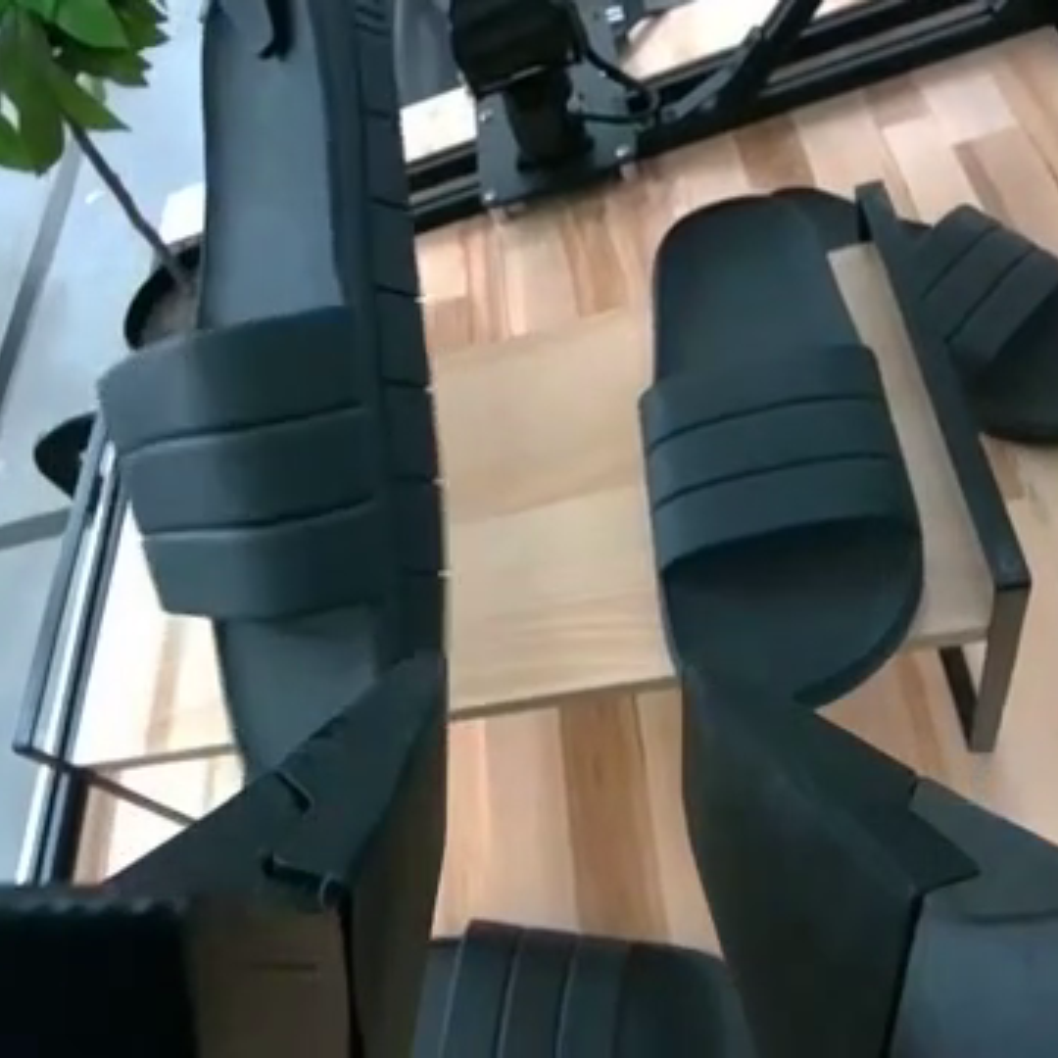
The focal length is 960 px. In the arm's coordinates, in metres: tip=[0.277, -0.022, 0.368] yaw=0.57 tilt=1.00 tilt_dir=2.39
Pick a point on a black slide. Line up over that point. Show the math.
Black slide: pixel (783, 504)
Spot straight below the gripper: (834, 1057)
Error right in the picture ≈ 0.027 m, after correcting for the viewing angle (in raw pixels, the point is left of the landing spot)
Error up in the picture ≈ 0.149 m
Picture right, in the arm's axes = (cos(yaw), sin(yaw)) = (cos(0.57), sin(0.57)) = (0.842, 0.540)
Picture up, in the arm's axes = (-sin(yaw), cos(yaw)) = (-0.540, 0.842)
Move = error right · picture right + error up · picture up = 0.027 · (0.842, 0.540) + 0.149 · (-0.540, 0.842) = (-0.058, 0.140) m
Goal = tip + move = (0.277, -0.022) + (-0.058, 0.140) = (0.219, 0.118) m
Length of the move = √((-0.058)² + 0.140²) = 0.152 m
Lined up to begin with (within 0.02 m)? 0.152 ≥ 0.02, so no
